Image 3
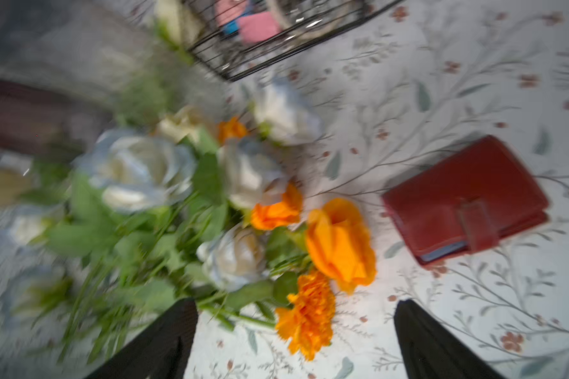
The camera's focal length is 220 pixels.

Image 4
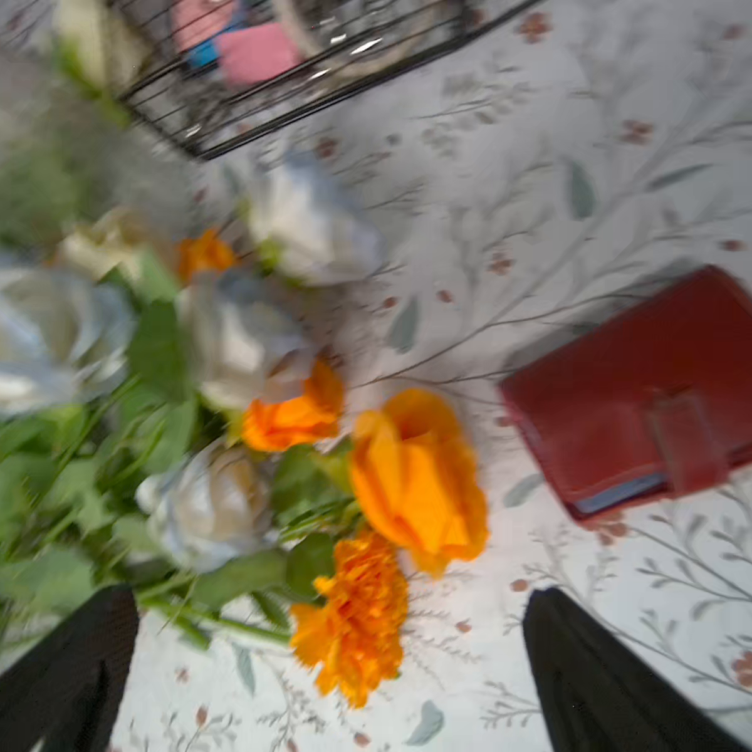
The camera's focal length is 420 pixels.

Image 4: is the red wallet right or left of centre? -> right
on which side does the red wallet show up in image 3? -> right
